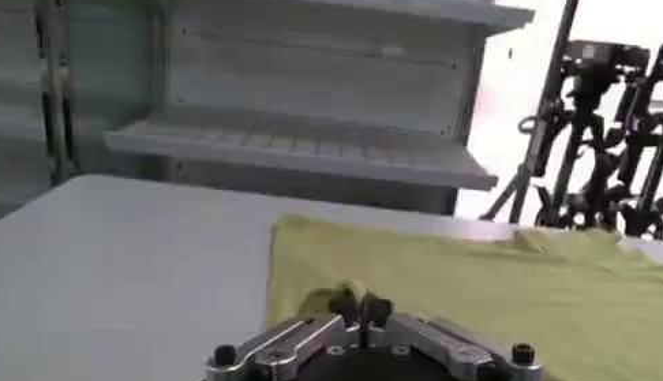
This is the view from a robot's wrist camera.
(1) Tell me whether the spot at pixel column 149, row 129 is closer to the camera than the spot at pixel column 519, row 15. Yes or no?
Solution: no
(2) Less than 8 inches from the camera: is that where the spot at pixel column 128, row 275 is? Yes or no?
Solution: no
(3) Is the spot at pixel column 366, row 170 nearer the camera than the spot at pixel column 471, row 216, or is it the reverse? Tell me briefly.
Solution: I'd say the spot at pixel column 366, row 170.
